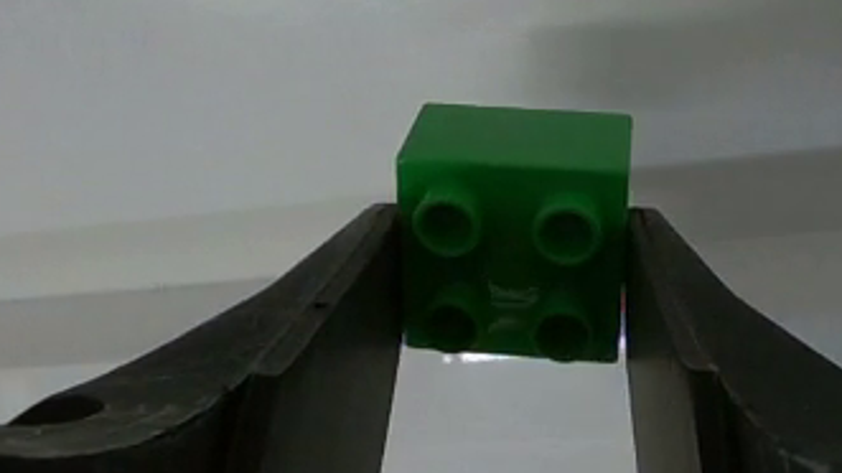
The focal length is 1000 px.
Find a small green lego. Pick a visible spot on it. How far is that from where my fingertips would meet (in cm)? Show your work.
Where the fingertips would meet: at (512, 230), depth ≈ 14.9 cm
Small green lego: at (515, 197), depth ≈ 13.5 cm
Forward = object depth − fingertip depth = 13.5 − 14.9 = -1.4 cm
Right of the fingertips ≈ 0.1 cm
Down from the fingertips ≈ -0.6 cm
Straight-line distance = √(forward² + right² + down²) = √((-1.4)² + 0.1² + (-0.6)²) = 1.5 cm
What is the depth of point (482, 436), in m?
0.214
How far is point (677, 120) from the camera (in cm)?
18.8
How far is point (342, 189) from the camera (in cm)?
20.3
